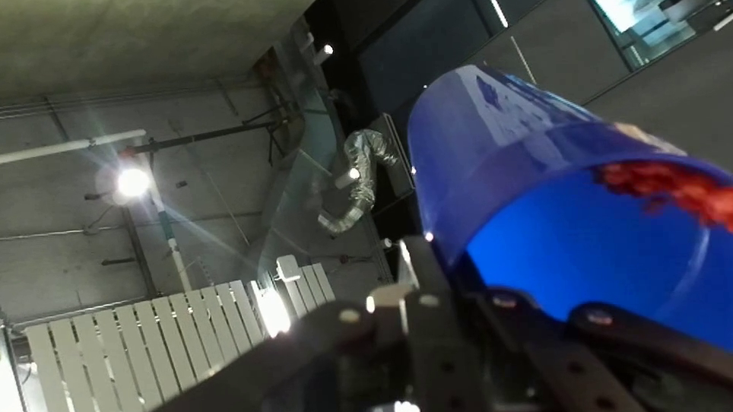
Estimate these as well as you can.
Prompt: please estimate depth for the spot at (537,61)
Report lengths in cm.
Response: 535.1 cm

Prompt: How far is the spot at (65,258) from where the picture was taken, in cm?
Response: 379.5 cm

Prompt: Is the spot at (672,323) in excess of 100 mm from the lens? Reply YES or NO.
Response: YES

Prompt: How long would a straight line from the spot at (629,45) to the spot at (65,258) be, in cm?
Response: 489.7 cm

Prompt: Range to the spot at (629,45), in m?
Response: 5.034 m

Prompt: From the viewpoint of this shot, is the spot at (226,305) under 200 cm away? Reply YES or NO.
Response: NO

